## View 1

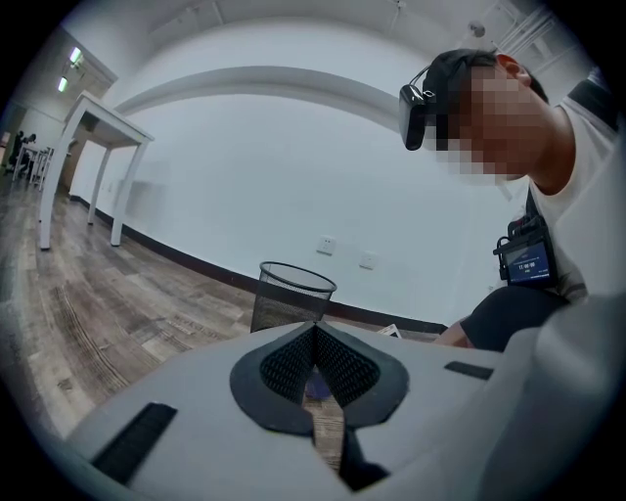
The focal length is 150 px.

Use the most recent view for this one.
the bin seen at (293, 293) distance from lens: 13 in.
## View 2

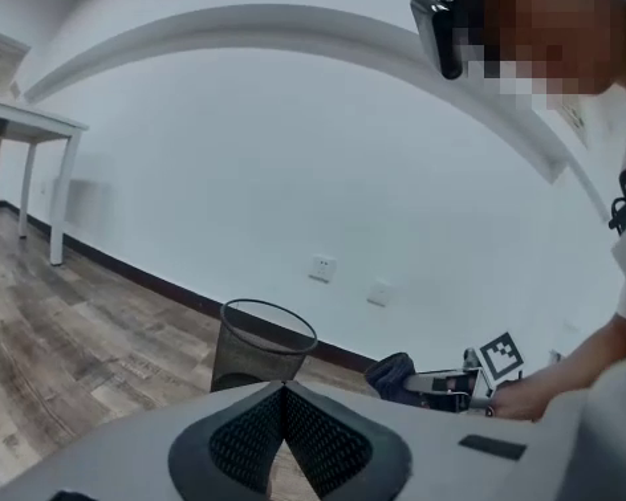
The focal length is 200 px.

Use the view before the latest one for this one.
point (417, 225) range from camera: 33 in.
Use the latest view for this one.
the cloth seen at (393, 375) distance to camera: 11 in.
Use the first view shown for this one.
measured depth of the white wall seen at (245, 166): 31 in.
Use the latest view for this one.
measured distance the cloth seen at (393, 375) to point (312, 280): 22 in.
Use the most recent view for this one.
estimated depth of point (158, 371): 16 in.
